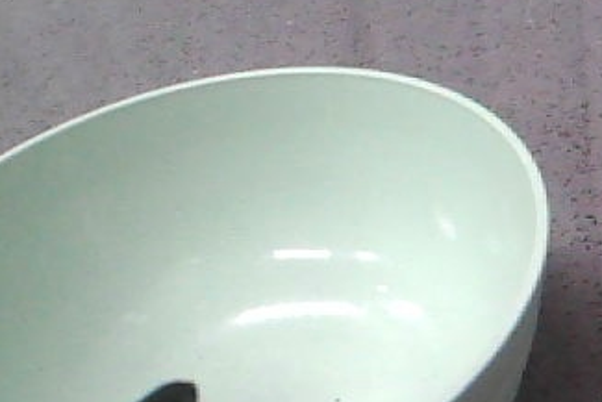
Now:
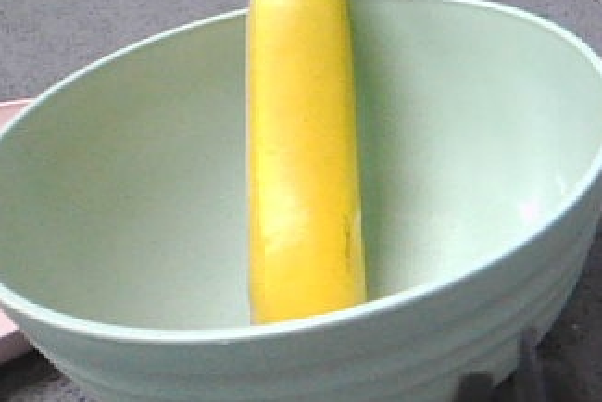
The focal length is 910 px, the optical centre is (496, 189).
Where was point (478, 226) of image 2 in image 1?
[409, 318]
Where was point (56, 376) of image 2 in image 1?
out of view
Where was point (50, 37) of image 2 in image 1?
out of view
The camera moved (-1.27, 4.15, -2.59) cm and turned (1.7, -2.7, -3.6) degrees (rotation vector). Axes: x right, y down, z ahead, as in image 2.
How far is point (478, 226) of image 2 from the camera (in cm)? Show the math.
In image 1: (409, 318)
Lens distortion: small
With the camera's turn undone = (409, 318) rotated by (-1.7, 2.7, 3.6) degrees = (443, 341)
Parallax in y = 341 − 226 = 115 px
Pixels from centre = 341 − 189 = 152 px
Depth = (focal length × move down − pixels from centre × move ahead) ÷ parallax = (910 × 4.15 − 152 × (-2.59)) ÷ 115 = (3776.5 − (-393.68)) ÷ 115 = 4170.18 ÷ 115 = 36.3 cm
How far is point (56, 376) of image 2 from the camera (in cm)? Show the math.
In image 1: out of view, so can't triangulate
Depth by eye ≈ 33.9 cm
